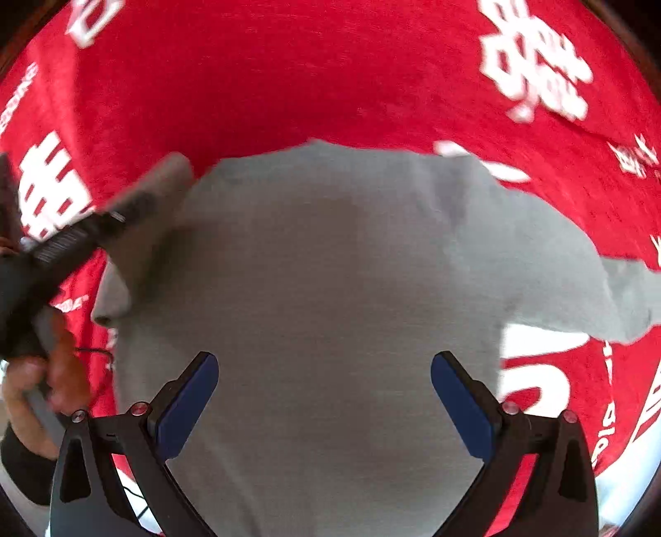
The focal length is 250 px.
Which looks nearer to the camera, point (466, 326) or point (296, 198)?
point (466, 326)

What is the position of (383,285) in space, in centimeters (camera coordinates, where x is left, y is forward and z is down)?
(-4.2, 18.3, 0.2)

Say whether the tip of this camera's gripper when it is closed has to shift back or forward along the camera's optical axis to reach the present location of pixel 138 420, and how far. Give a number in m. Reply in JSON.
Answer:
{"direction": "back", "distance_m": 0.075}

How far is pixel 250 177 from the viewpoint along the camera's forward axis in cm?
24.9

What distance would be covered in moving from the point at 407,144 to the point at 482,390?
0.252 m

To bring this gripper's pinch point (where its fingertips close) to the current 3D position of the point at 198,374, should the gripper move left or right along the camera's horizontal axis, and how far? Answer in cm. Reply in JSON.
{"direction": "left", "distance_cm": 5.1}

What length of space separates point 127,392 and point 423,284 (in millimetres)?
314

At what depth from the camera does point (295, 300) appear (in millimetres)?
194

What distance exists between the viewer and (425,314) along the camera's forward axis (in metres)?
0.169

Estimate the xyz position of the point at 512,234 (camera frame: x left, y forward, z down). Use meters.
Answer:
(-0.155, 0.169, -0.040)

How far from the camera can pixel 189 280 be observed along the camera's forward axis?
0.224m

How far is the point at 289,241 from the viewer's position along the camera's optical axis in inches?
8.40

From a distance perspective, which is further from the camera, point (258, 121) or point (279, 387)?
point (258, 121)

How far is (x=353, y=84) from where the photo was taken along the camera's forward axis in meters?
0.182

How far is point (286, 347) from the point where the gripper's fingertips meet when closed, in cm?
6.3

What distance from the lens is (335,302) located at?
0.186m

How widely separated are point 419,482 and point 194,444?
0.184m

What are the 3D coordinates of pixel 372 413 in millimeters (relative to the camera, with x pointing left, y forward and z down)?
(-32, 155, 88)

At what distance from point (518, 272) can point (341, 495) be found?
213mm

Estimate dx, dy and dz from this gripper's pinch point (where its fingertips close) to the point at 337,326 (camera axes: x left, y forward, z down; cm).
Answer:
(-0.7, 5.1, -0.5)

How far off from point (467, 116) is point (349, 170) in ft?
0.504

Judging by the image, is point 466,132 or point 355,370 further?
point 466,132

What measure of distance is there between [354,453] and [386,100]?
0.990 feet

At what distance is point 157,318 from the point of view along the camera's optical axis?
8.64 inches

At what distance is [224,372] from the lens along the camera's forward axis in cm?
18.6
